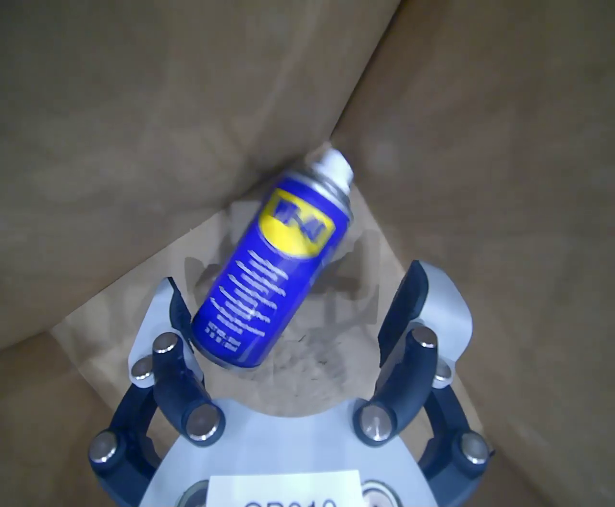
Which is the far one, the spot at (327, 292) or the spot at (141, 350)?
the spot at (327, 292)
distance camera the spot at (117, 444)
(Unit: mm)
approx. 63 mm
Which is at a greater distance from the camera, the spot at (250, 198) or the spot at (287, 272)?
the spot at (250, 198)
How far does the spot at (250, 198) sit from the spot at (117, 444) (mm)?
approx. 128 mm
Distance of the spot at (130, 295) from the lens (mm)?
approx. 149 mm
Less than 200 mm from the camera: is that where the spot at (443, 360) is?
yes
